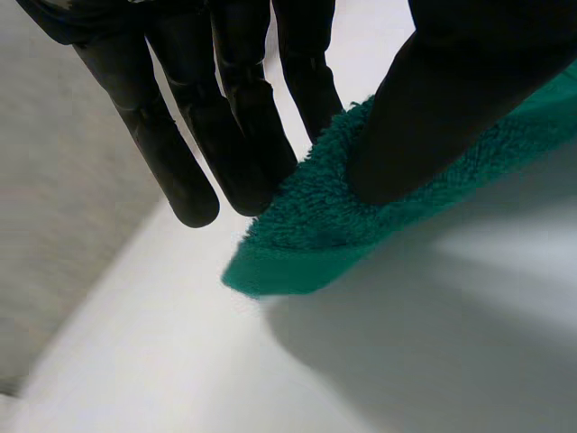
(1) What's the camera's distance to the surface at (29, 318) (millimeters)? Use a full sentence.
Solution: The image puts the surface at (29, 318) at a depth of 510 millimeters.
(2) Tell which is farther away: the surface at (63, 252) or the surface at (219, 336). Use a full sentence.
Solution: Of the pair the surface at (63, 252) and the surface at (219, 336), the one farther out is the surface at (63, 252).
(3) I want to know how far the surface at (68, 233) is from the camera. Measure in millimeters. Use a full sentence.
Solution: The surface at (68, 233) appears at a camera distance of 517 millimeters.
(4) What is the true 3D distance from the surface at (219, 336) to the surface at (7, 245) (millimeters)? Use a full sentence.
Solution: distance from the surface at (219, 336) to the surface at (7, 245) is roughly 421 millimeters
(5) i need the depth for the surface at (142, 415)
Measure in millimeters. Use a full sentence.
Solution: From where the picture was taken, the surface at (142, 415) is about 247 millimeters away.
